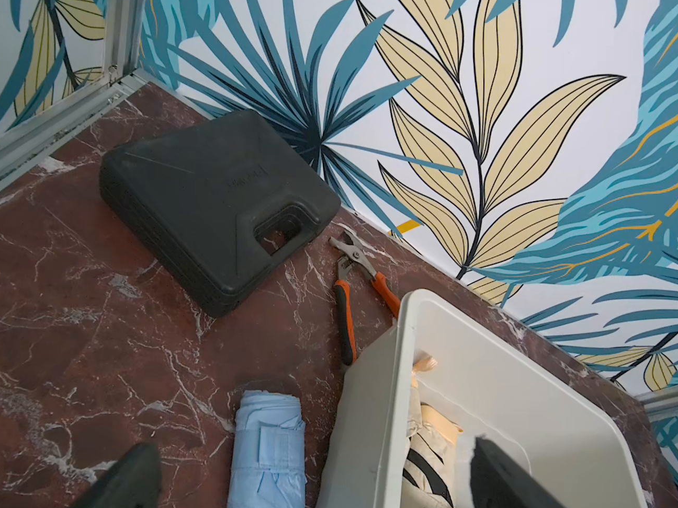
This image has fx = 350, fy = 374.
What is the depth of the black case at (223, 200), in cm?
37.2
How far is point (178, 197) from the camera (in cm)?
35.5
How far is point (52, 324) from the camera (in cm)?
30.4
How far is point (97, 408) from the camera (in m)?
0.29
